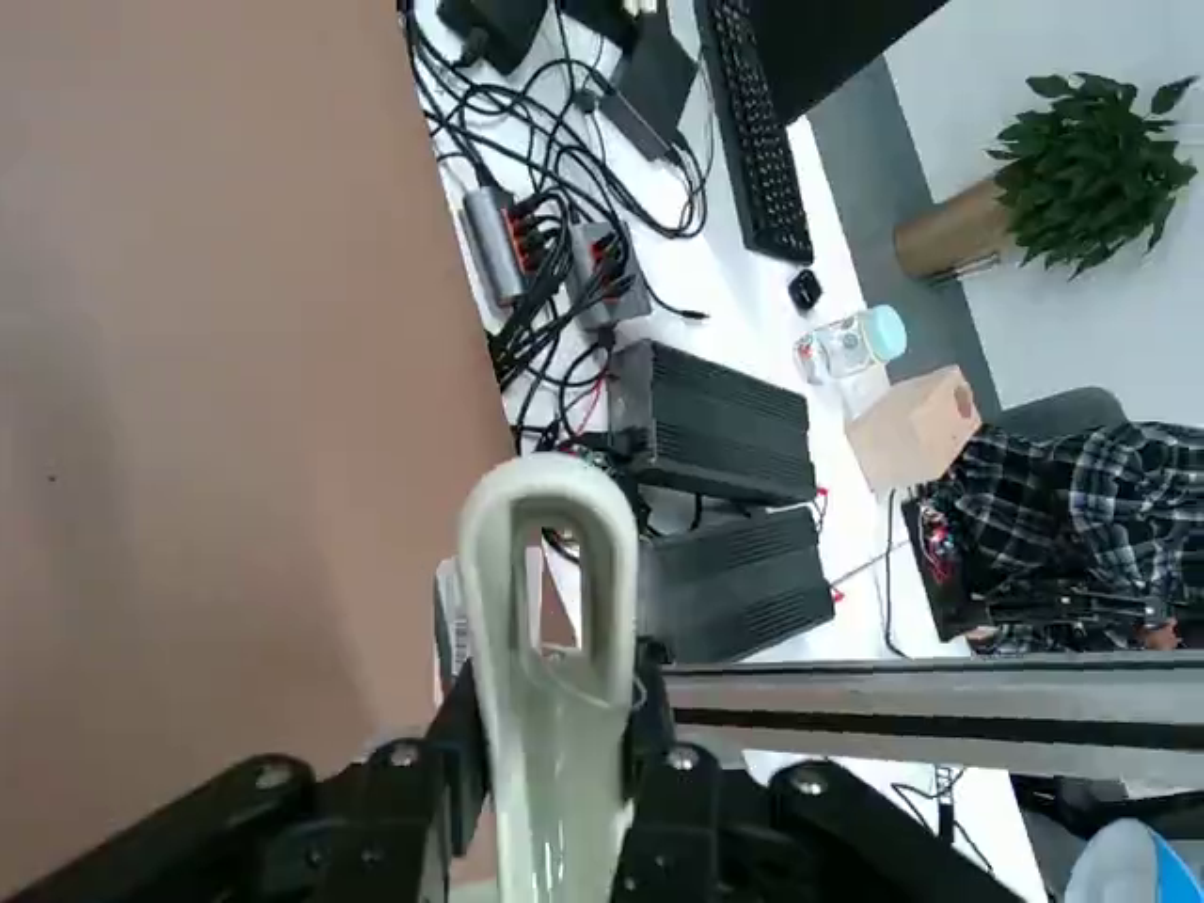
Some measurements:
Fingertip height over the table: 13.0 in
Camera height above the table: 18.1 in
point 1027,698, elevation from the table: 13.4 in
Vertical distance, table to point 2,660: 0.0 in
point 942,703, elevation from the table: 12.0 in
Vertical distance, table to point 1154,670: 15.1 in
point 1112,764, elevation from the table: 14.3 in
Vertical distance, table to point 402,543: 0.0 in
